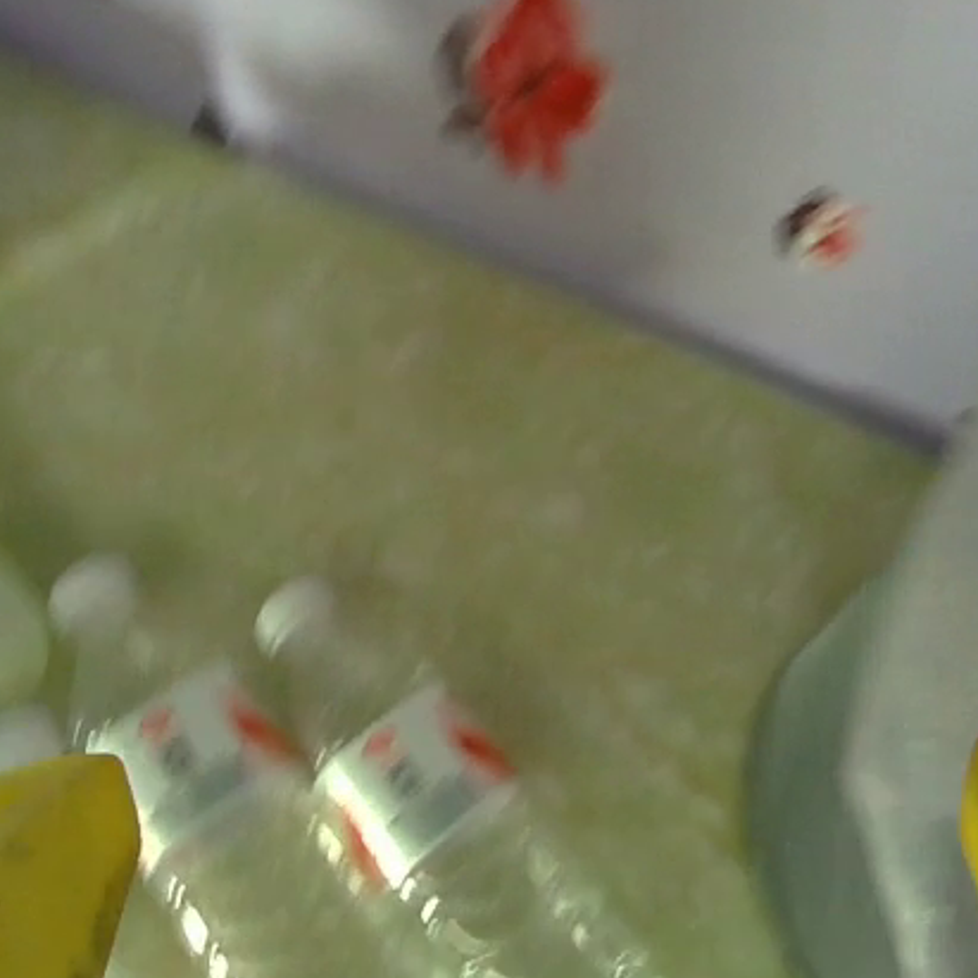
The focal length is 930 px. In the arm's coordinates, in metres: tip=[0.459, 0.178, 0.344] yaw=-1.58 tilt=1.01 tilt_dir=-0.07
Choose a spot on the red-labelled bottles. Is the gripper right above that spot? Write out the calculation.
Red-labelled bottles: at (405, 784)
Going straight down, the gripper lands at: (472, 958)
Gap right in the picture: about -0.026 m
Gap up in the picture: about 0.053 m
Picture right, in the arm's axes = (cos(yaw), sin(yaw)) = (cos(-1.58), sin(-1.58)) = (-0.009, -1.000)
Picture up, in the arm's axes = (-sin(yaw), cos(yaw)) = (1.000, -0.009)
Move = gap right * picture right + gap up * picture up = -0.026 * (-0.009, -1.000) + 0.053 * (1.000, -0.009) = (0.053, 0.026) m
Goal = tip + move = (0.459, 0.178) + (0.053, 0.026) = (0.512, 0.204) m
Length of the move = sqrt(0.053^2 + 0.026^2) = 0.059 m
Lined up (within 0.02 m)? 0.059 >= 0.02, so no
